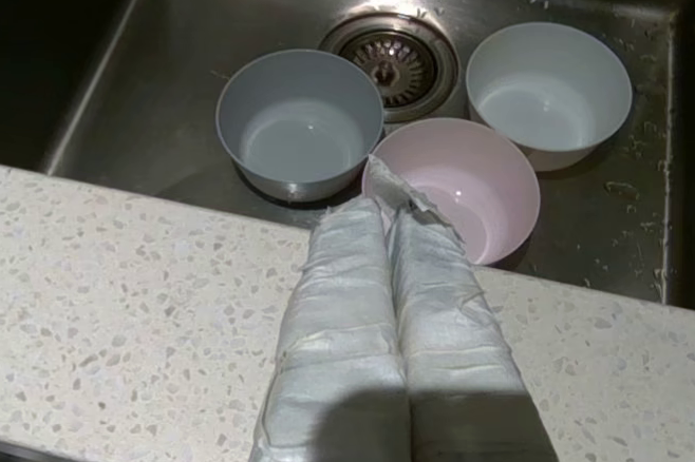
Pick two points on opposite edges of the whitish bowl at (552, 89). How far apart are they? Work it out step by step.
Real size ≈ 12.0 cm
Edges: (491, 35), (607, 139)
Size in pixels = √((607 − 491)² + (139 − 35)²) = 156 px
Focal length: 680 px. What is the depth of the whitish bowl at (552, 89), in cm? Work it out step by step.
Depth = focal length × real size / size in pixels = 680 × 12.0 / 156 = 52.3 cm
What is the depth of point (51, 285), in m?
0.234
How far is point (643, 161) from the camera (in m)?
0.513
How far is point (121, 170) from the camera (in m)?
0.515
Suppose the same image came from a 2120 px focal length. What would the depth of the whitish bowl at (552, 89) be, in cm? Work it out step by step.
Depth = focal length × real size / size in pixels = 2120 × 12.0 / 156 = 163.1 cm
